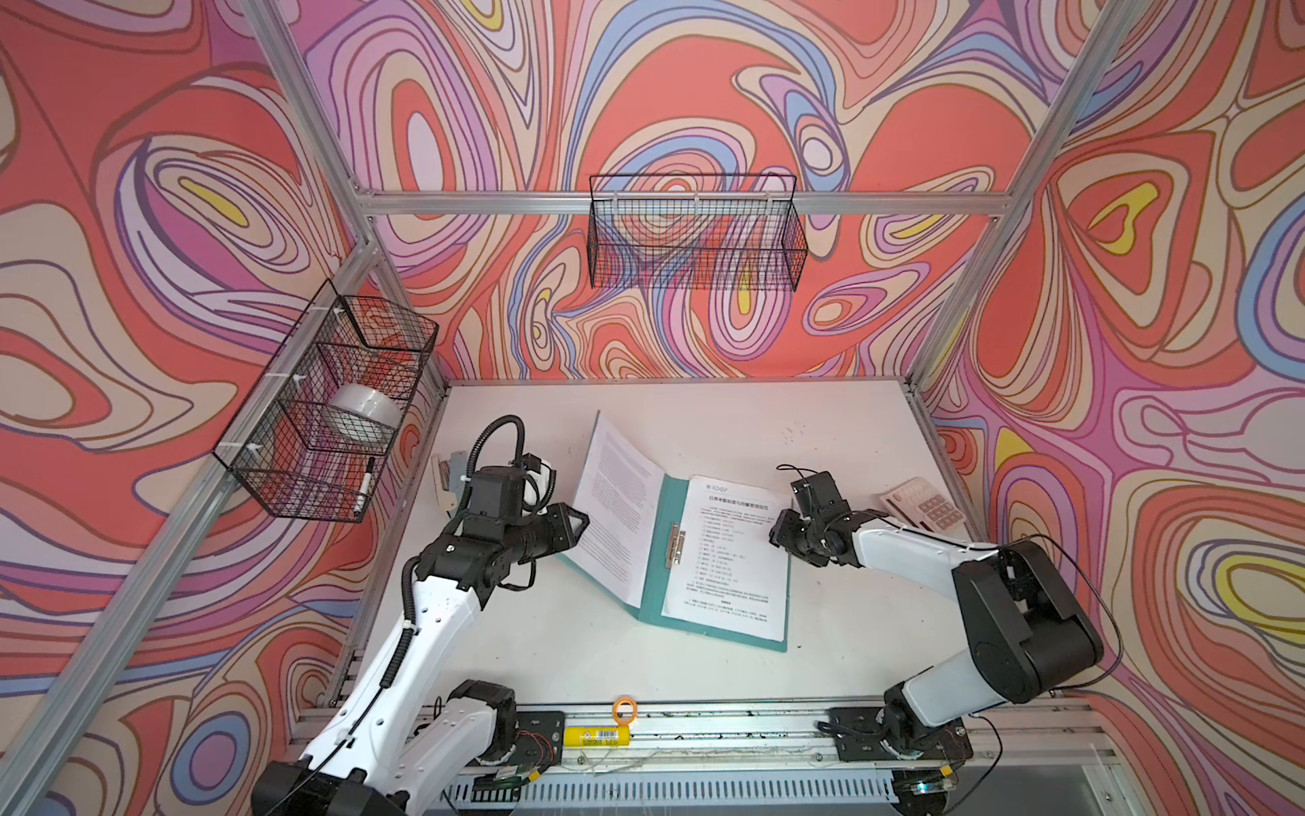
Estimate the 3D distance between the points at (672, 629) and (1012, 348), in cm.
80.2
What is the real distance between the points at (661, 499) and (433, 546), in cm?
52.6
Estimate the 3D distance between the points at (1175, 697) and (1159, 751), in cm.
8.8
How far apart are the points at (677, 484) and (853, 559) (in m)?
0.427
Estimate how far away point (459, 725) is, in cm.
58.3
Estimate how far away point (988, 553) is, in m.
0.508
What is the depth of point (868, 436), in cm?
113.5
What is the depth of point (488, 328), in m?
1.158
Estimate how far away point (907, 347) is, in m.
1.231
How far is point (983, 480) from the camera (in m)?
1.035
